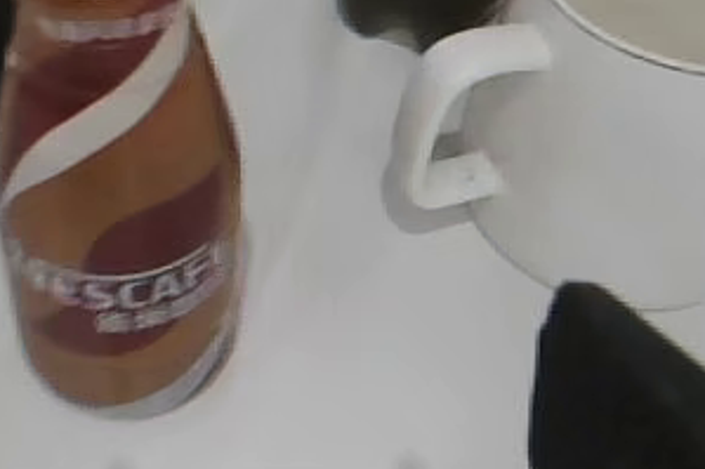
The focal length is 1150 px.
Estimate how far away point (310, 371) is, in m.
0.304
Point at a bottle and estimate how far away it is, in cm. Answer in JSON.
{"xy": [114, 147], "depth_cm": 22.4}
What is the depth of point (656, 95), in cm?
26.8
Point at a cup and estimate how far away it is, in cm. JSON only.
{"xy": [654, 100], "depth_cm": 26.9}
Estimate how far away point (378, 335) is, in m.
0.311
